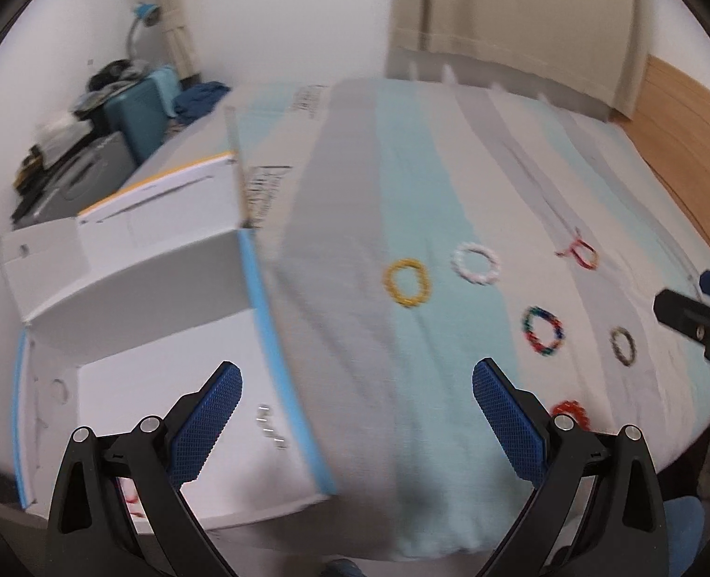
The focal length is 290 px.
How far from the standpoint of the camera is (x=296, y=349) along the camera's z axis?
0.303m

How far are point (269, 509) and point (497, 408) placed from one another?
0.236 metres

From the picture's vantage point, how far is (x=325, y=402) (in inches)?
10.58

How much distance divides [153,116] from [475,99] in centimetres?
118.3

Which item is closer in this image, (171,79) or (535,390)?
(535,390)

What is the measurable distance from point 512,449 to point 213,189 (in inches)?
19.64

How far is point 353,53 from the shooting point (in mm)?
867

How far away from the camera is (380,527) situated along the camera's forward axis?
0.194 m

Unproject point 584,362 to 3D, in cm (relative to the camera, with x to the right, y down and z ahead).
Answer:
(29.5, 9.6, 27.4)

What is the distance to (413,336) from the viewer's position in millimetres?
310

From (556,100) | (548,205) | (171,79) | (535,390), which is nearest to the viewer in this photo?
(535,390)

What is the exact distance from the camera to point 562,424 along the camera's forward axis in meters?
0.061

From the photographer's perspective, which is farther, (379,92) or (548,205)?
(379,92)

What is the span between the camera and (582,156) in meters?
0.673

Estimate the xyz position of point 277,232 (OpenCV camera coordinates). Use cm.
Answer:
(-11.6, -8.3, 41.5)

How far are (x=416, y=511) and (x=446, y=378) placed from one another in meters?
0.141

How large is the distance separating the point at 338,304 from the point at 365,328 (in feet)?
0.143

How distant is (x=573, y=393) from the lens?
25.3cm

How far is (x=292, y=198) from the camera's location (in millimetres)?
479

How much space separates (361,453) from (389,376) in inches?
3.32

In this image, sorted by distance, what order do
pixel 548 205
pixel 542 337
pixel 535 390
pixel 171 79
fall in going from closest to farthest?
pixel 535 390
pixel 542 337
pixel 548 205
pixel 171 79

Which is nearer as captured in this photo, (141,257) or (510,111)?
(141,257)

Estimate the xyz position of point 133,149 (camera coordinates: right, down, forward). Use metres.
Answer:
(-0.759, -0.471, 0.678)
